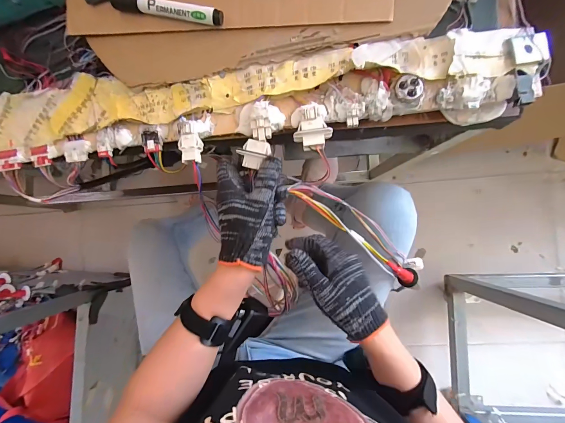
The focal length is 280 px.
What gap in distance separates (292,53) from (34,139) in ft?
1.112

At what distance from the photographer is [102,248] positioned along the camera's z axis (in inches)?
43.76

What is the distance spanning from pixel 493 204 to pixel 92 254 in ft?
5.300

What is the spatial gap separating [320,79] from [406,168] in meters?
0.841

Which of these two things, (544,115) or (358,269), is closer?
(358,269)

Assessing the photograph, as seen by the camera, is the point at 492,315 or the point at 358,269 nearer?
the point at 358,269

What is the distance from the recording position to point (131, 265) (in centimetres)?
59.7

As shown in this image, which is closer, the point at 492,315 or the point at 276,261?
the point at 276,261

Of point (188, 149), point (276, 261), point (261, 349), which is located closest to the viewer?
point (188, 149)

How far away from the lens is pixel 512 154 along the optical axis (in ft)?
3.645

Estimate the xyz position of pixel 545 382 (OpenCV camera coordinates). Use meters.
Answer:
(0.928, 0.608, 1.052)

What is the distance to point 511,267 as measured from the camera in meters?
1.089

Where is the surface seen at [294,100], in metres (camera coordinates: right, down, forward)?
(0.012, -0.126, 0.324)

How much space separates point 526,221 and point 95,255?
1646 mm

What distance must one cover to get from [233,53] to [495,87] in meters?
0.286

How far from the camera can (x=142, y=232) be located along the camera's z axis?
0.624 m

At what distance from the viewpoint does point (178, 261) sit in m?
0.629

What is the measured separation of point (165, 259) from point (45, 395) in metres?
0.692

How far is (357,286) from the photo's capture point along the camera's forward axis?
1.053 feet

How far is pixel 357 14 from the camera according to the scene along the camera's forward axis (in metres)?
0.314

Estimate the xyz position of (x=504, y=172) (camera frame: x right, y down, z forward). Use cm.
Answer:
(84.5, -14.9, 113.6)

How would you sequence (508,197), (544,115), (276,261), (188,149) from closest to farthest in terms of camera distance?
(188,149) → (276,261) → (544,115) → (508,197)

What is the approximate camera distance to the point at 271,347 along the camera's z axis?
0.487 m
